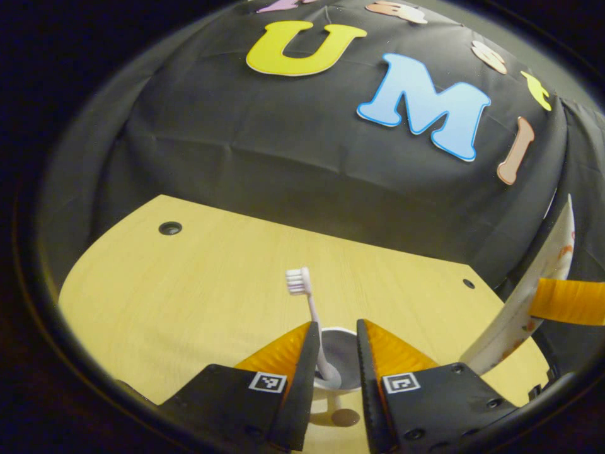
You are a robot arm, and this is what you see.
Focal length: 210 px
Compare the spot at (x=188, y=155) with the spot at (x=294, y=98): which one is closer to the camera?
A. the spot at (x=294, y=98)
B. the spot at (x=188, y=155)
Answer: A. the spot at (x=294, y=98)
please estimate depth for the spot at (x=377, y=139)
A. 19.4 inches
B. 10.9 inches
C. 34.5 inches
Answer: A. 19.4 inches
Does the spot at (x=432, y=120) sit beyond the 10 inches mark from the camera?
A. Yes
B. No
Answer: A. Yes
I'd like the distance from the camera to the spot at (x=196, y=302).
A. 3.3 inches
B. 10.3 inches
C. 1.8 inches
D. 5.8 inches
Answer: B. 10.3 inches
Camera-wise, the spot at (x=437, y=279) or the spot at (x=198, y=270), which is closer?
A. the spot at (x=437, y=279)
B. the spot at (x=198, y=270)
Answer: B. the spot at (x=198, y=270)
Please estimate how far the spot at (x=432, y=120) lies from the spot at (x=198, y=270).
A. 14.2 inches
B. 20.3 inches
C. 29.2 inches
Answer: C. 29.2 inches
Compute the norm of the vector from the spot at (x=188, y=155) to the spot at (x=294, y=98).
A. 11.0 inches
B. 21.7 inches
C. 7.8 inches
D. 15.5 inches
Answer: D. 15.5 inches
